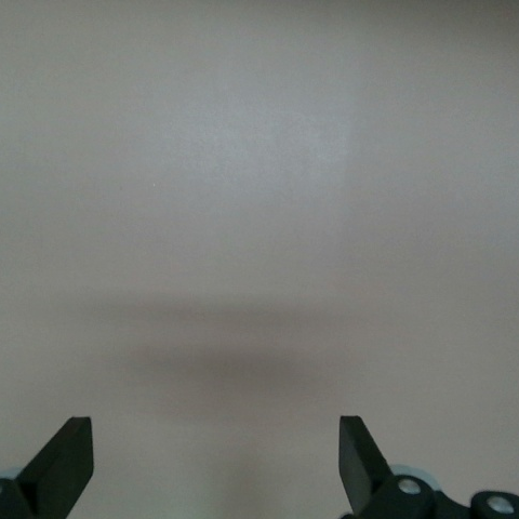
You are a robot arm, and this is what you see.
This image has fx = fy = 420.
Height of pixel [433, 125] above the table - 0.0 centimeters.
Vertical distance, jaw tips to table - 45.4 centimeters.
